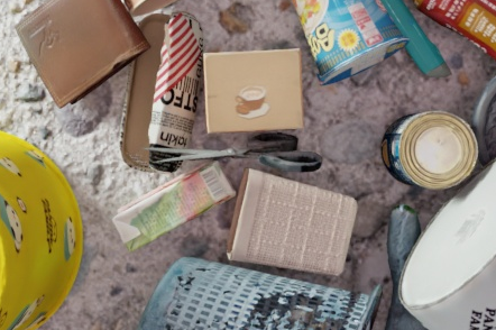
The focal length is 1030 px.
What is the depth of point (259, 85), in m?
0.976
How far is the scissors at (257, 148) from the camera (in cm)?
99.6
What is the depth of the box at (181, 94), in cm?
103.8
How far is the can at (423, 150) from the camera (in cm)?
100.6
